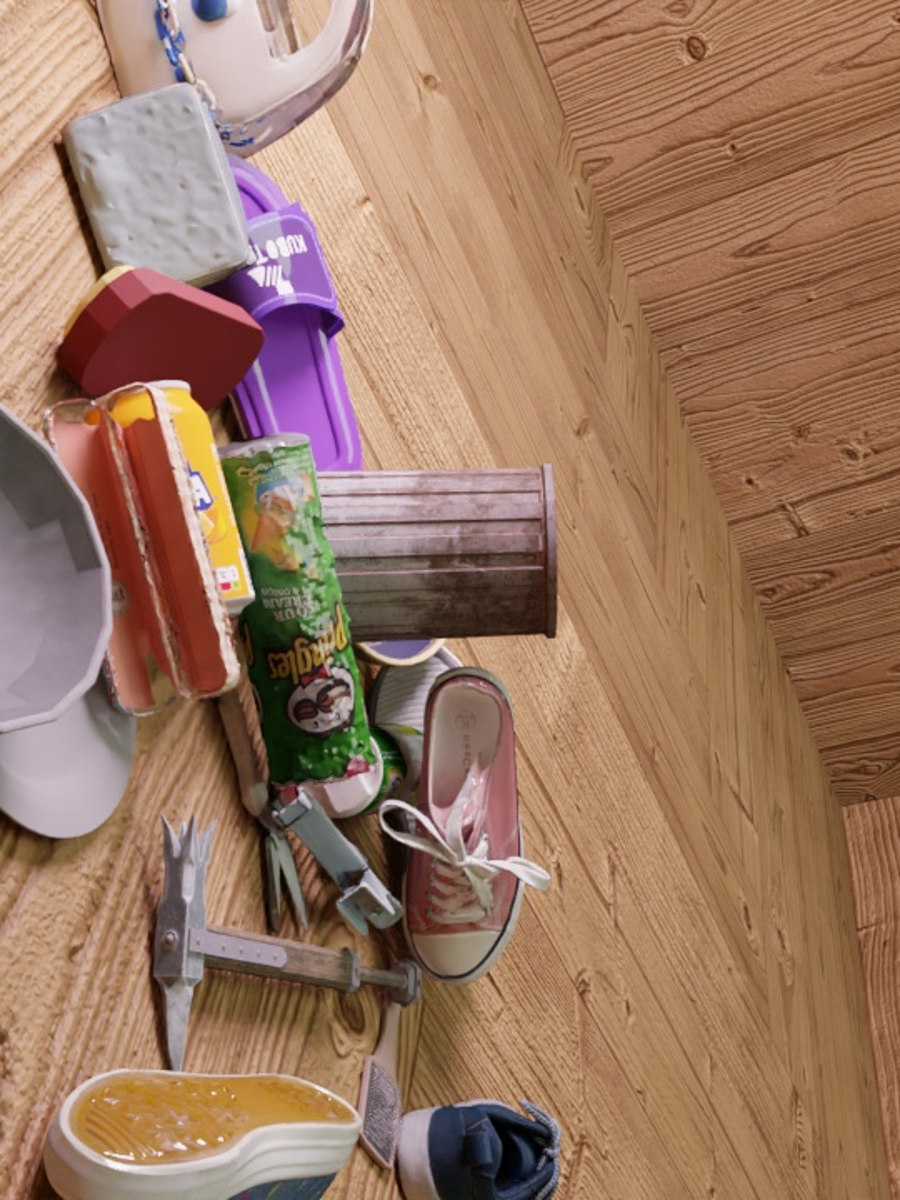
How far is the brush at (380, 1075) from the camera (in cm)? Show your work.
Opposite edges: (387, 1000), (387, 1169)
Actual span across the line of sight ≈ 11.8 cm
Span in pixels = 1169 − 1000 = 169 px
Focal length ≈ 1530 px
Depth = focal length × actual span / span in pixels = 1530 × 11.8 / 169 = 106.8 cm
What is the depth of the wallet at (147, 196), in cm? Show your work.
Opposite edges: (137, 94), (201, 286)
Actual span across the line of sight ≈ 13.5 cm
Span in pixels = √((201 − 137)² + (286 − 94)²) = 202 px
Depth = focal length × actual span / span in pixels = 1530 × 13.5 / 202 = 102.3 cm
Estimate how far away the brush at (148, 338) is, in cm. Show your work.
Opposite edges: (61, 339), (264, 339)
Actual span across the line of sight ≈ 13.0 cm
Span in pixels = 264 − 61 = 203 px
Depth = focal length × actual span / span in pixels = 1530 × 13.0 / 203 = 98.0 cm
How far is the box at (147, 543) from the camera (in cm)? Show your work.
Opposite edges: (120, 387), (200, 699)
Actual span across the line of sight ≈ 18.2 cm
Span in pixels = √((200 − 120)² + (699 − 387)²) = 322 px
Depth = focal length × actual span / span in pixels = 1530 × 18.2 / 322 = 86.5 cm
